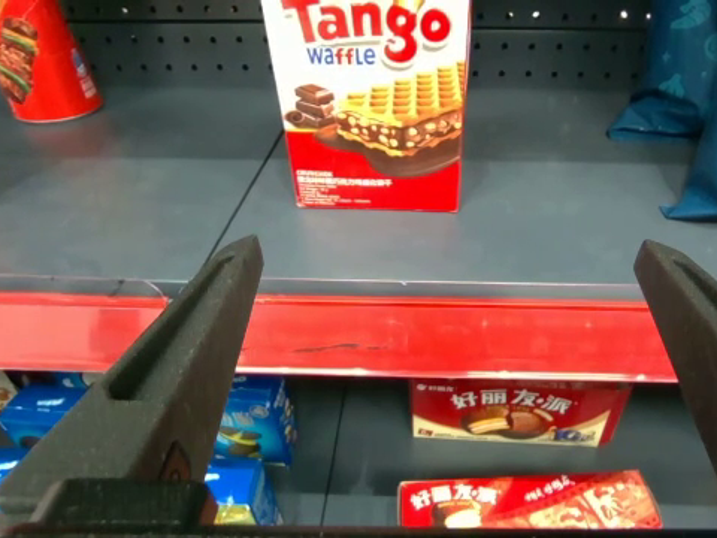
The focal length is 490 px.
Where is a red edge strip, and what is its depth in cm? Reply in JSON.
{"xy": [378, 336], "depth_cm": 26.6}
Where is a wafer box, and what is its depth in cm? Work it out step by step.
Position in the image: (601, 499)
Edge pixels: (399, 499), (653, 499)
Apparent span = 653 - 399 = 254 px
True span: about 26.1 cm
Distance from the camera = focal length * true span / apparent span = 490 * 26.1 / 254 = 50.4 cm
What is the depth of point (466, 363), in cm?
26.9
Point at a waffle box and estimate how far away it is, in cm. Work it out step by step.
Position in the image: (528, 411)
Edge pixels: (413, 408), (621, 415)
Apparent span = sqrt((621 - 413)^2 + (415 - 408)^2) = 208 px
True span: about 26.4 cm
Distance from the camera = focal length * true span / apparent span = 490 * 26.4 / 208 = 62.2 cm
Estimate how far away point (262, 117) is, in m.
0.42
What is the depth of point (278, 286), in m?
0.27
